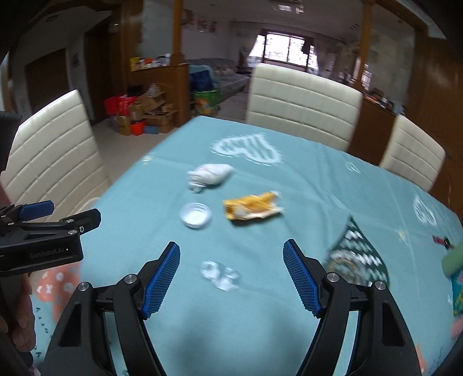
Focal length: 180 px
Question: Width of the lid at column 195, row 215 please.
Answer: Something like 4.6 centimeters.

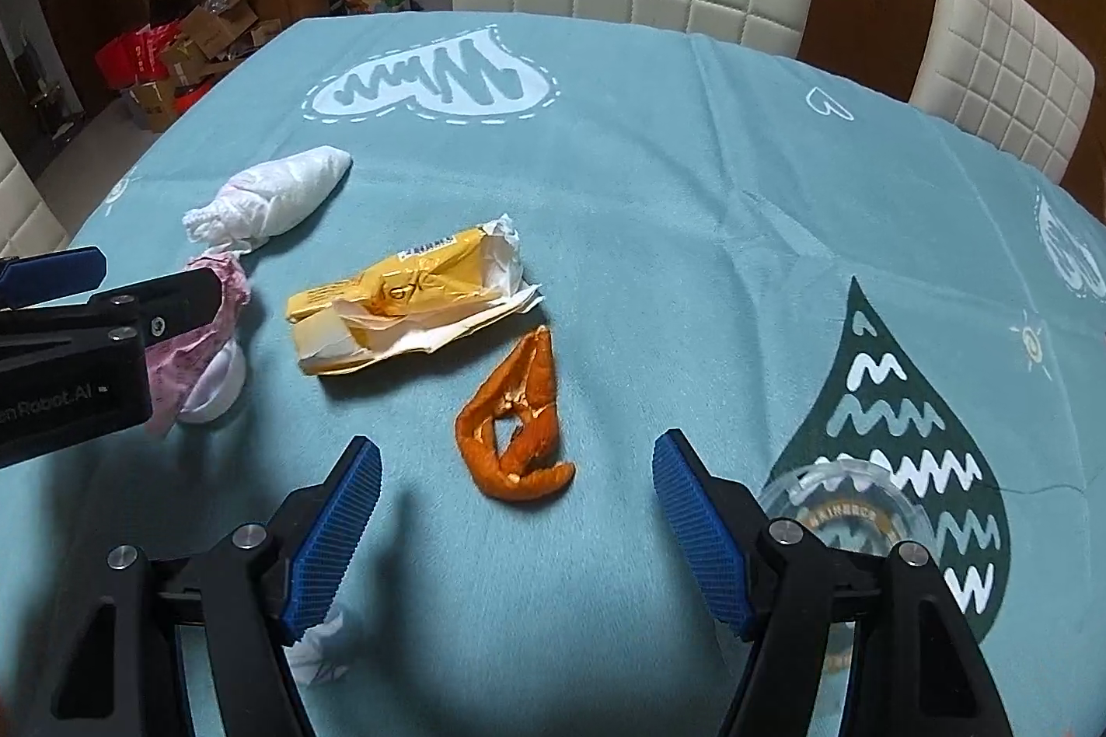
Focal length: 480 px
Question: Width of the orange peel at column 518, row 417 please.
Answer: Something like 3.1 centimeters.

